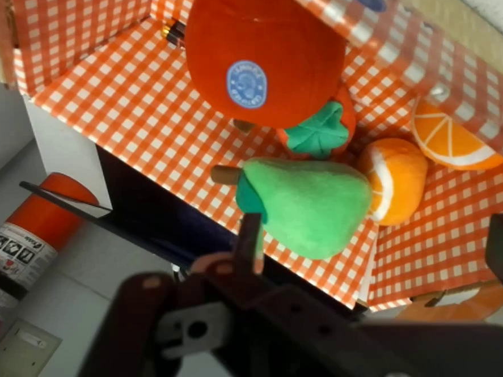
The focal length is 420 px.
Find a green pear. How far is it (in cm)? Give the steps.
Location: (308, 207)
Edge pixels: (236, 194), (365, 218)
Size in the image = sqrt((365 - 236)^2 + (218 - 194)^2) = 131 px
True size ≈ 8.5 cm
Distance from the camera = focal length * true size / size in the image = 420 * 8.5 / 131 = 27.3 cm
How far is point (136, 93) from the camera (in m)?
0.260
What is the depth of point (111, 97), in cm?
25.2
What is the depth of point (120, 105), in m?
0.253
